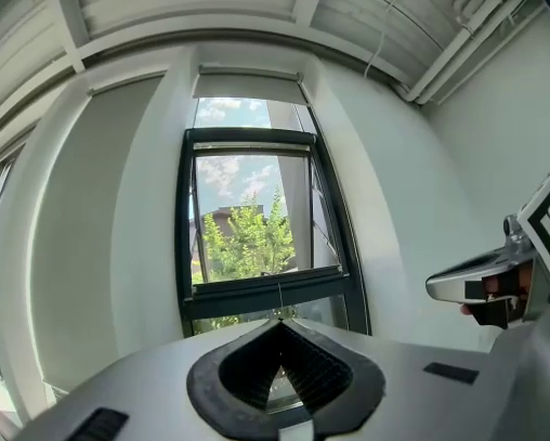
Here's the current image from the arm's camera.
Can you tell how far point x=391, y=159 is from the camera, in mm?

619 millimeters

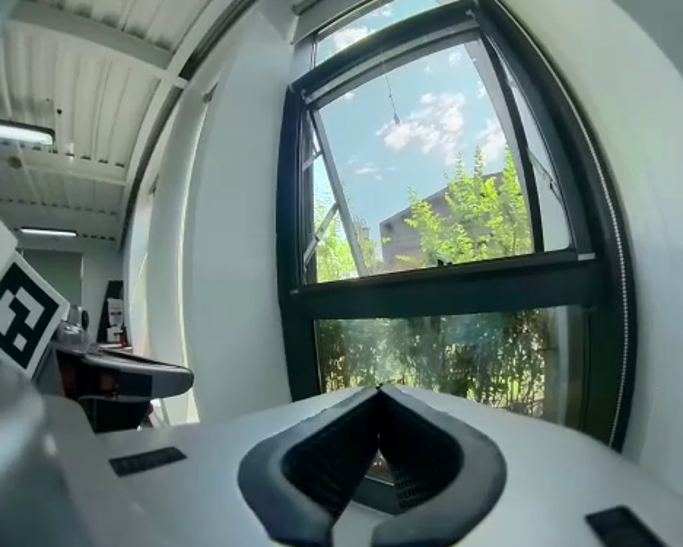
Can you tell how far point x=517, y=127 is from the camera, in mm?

436 millimeters

